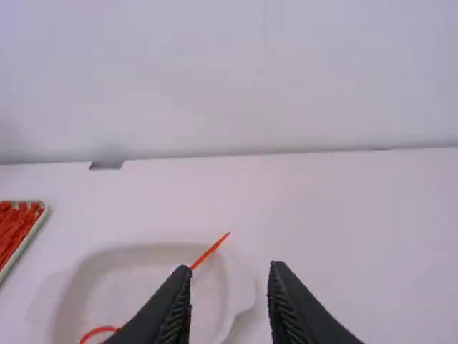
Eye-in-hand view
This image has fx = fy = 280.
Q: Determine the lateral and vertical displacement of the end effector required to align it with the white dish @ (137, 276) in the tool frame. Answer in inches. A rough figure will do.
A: Move the gripper 5 inches left and 8 inches down.
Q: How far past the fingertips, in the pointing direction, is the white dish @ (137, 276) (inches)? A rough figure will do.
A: About 8 inches, forward only.
